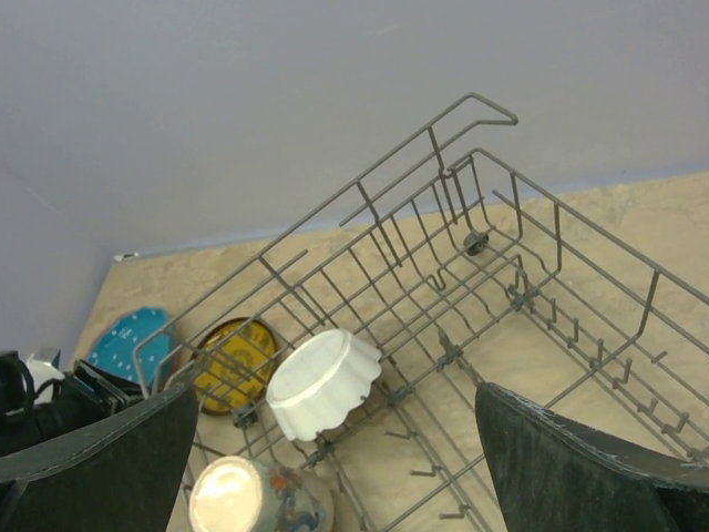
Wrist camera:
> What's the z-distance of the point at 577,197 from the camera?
The point at 577,197 appears at a camera distance of 26.0 in.
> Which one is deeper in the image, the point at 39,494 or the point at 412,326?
From the camera's viewpoint, the farther of the point at 412,326 and the point at 39,494 is the point at 412,326.
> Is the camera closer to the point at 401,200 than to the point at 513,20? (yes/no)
No
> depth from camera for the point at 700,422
Along the camera's viewing axis, the point at 700,422 is 18.3 in out.
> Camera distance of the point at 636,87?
Relative to the camera, the point at 636,87 sits at a depth of 21.5 in.
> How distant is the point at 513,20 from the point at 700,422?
The point at 700,422 and the point at 513,20 are 17.3 in apart.
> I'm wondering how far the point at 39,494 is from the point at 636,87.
A string stretched from the point at 636,87 to the point at 39,494 would measure 25.3 in.
